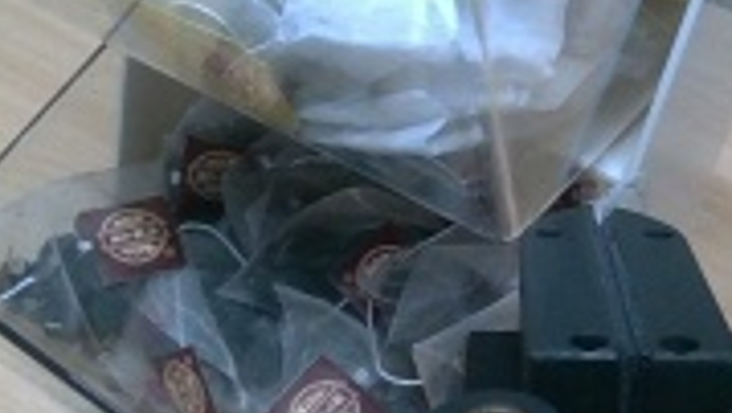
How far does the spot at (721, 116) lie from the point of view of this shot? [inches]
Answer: 8.7 inches
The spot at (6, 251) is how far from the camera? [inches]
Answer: 8.7 inches
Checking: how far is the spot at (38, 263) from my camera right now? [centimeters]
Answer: 22.3 centimeters
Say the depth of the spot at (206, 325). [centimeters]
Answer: 22.7 centimeters
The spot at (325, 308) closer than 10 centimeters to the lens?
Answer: no
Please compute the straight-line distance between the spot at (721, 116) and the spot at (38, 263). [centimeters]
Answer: 17.3 centimeters
